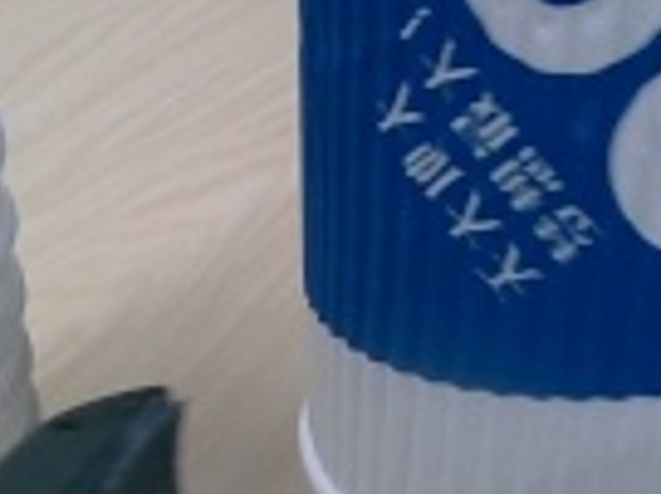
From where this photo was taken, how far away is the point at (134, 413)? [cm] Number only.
9.1

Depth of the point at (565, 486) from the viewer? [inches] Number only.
4.0

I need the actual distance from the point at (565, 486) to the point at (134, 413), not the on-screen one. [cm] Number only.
4.2

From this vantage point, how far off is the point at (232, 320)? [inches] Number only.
12.2

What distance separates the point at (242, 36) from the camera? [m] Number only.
0.500

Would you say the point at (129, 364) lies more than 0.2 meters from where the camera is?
yes

